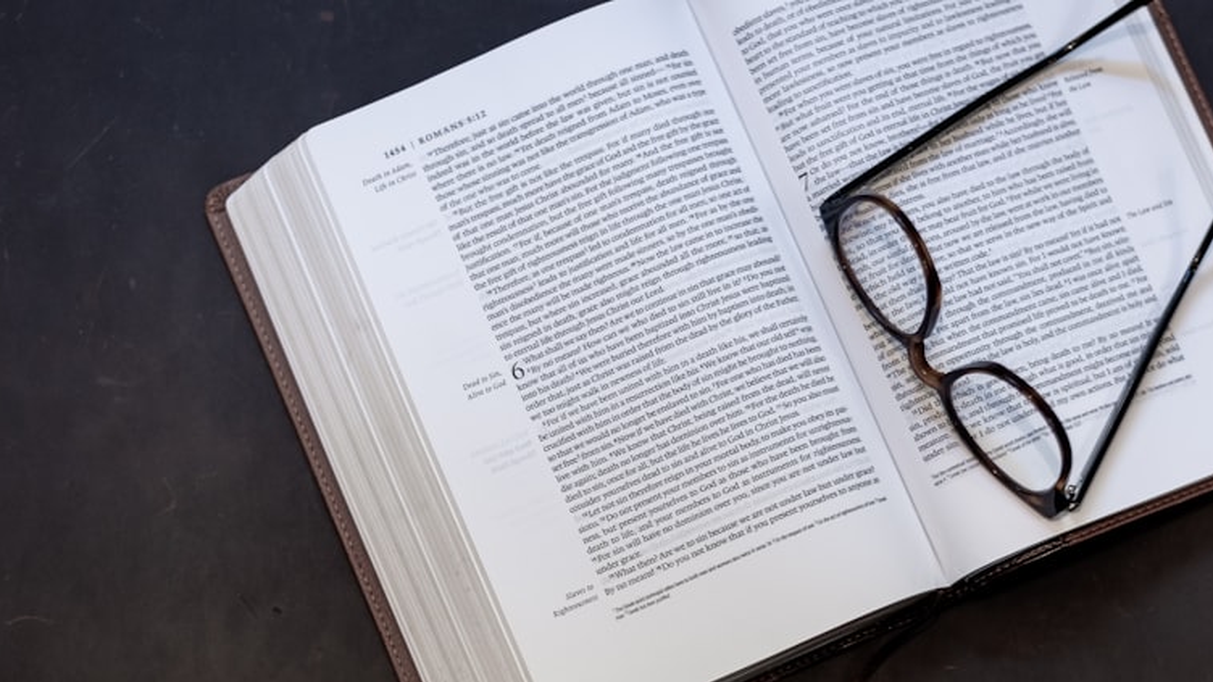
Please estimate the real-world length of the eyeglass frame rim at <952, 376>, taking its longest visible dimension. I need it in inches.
~5.0 in
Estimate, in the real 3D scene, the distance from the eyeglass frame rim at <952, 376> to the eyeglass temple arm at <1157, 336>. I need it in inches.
~2.8 in
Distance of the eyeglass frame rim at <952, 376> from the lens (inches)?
~29.2 in
